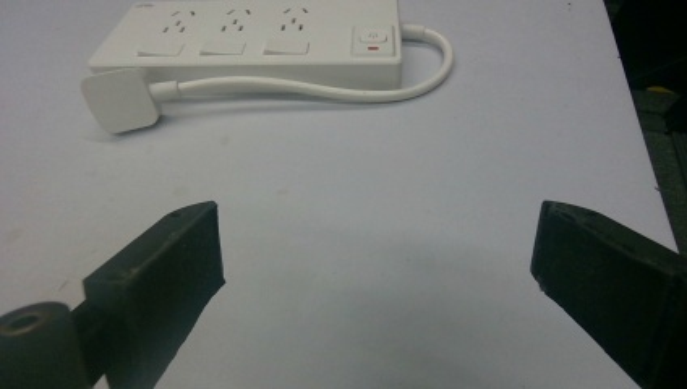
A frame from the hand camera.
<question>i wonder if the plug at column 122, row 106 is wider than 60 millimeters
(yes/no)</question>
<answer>No.</answer>
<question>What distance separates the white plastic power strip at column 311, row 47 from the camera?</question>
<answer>~234 millimeters.</answer>
